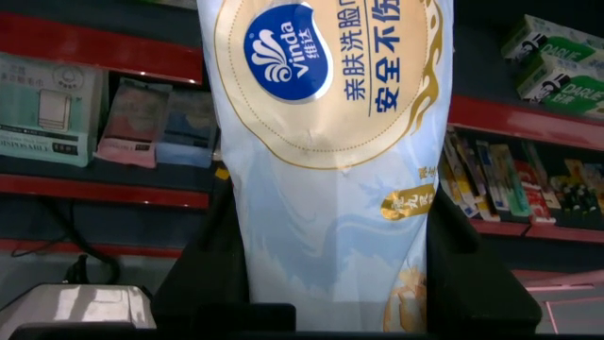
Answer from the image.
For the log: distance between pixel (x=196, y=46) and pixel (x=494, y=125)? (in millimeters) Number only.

396

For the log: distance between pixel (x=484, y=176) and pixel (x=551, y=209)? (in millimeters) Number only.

222

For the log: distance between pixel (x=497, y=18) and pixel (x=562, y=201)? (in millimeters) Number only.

730

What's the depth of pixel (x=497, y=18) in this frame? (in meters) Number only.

0.46

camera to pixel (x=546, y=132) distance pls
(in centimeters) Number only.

44

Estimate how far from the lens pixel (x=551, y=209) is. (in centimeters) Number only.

89

